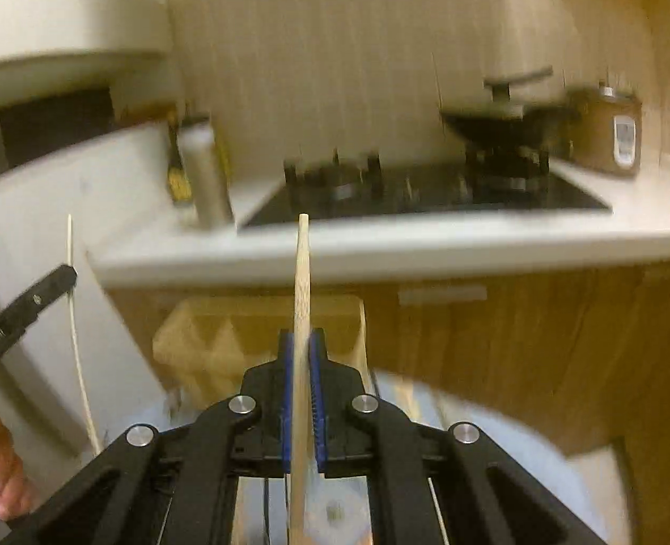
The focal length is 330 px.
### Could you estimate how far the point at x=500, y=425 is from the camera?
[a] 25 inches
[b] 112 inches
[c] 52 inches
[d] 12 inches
[d]

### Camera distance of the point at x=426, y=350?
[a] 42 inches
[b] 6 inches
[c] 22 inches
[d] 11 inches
[c]

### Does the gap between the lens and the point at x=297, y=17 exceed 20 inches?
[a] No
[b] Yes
[b]

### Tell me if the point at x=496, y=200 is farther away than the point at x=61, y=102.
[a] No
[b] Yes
[a]

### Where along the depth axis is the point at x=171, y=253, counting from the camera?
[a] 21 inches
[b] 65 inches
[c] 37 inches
[a]

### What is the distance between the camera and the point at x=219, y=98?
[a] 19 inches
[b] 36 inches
[b]

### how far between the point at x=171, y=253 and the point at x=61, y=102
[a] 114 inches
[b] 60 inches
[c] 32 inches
[c]

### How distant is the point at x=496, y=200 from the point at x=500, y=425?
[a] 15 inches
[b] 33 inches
[a]

